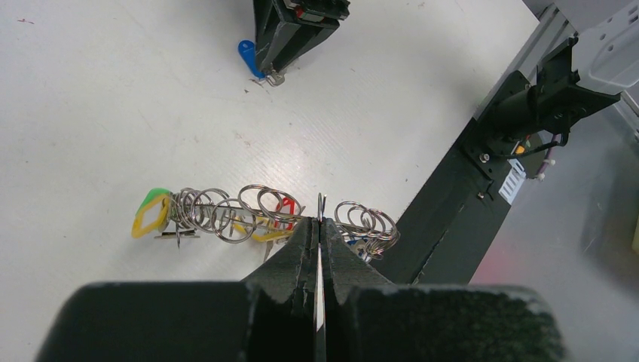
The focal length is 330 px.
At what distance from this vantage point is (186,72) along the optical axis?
0.347 metres

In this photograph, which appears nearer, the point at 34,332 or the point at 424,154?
the point at 34,332

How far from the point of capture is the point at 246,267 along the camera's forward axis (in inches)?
12.99

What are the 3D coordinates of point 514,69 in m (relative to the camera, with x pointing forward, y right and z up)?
(0.531, 0.313, 0.187)

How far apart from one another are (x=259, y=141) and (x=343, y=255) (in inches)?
11.12

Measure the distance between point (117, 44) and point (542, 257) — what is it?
23.88 inches

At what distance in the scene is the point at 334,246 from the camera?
103 mm

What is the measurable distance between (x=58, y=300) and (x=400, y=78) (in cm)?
44.2

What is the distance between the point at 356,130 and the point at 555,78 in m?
0.238

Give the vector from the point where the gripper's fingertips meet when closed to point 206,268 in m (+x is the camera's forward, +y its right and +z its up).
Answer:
(0.167, -0.113, -0.064)

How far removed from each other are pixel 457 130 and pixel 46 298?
49.3 centimetres

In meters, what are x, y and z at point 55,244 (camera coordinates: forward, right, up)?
(0.279, -0.232, -0.052)

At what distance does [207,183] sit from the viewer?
0.332m

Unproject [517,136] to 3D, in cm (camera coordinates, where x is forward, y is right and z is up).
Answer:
(46.2, 27.6, 6.7)

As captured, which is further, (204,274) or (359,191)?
(359,191)

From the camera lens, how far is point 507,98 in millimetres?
459

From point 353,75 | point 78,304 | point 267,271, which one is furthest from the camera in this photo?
point 353,75

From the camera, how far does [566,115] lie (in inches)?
15.18

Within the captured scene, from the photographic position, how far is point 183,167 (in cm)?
32.7

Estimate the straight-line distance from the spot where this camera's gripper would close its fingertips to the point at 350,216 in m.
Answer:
0.232

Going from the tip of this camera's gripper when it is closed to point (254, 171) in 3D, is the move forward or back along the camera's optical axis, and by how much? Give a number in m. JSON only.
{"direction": "forward", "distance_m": 0.202}

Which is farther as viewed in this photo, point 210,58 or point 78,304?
point 210,58

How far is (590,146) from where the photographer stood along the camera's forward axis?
570 millimetres

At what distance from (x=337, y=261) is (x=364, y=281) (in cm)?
1.6

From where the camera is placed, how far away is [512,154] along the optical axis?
0.475 metres

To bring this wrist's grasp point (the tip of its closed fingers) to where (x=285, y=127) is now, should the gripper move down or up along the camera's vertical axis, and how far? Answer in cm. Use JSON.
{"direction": "up", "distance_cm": 8.2}

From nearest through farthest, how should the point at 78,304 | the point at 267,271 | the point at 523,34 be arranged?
the point at 78,304
the point at 267,271
the point at 523,34
